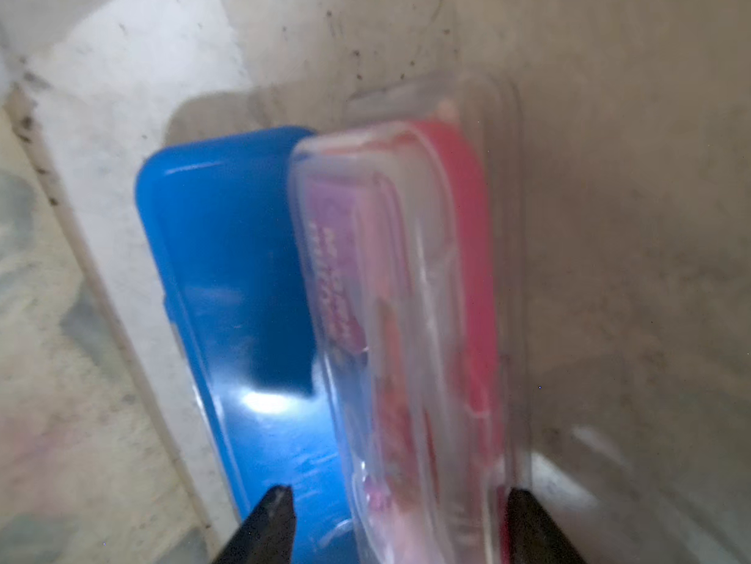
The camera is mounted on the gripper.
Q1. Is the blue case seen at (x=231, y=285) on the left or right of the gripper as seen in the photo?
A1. left

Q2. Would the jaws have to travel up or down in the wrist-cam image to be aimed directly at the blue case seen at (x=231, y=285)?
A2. up

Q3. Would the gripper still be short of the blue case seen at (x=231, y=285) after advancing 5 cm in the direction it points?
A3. No.

